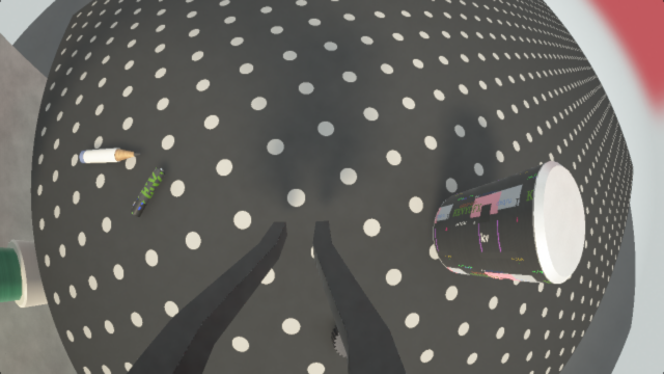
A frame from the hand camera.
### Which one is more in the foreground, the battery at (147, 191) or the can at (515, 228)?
the can

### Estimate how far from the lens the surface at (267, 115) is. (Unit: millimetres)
189 millimetres

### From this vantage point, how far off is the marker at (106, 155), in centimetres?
14.6 centimetres

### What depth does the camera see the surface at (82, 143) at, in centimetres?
15.2 centimetres

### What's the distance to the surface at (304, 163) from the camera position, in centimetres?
18.5 centimetres

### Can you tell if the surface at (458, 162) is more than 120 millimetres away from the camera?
yes

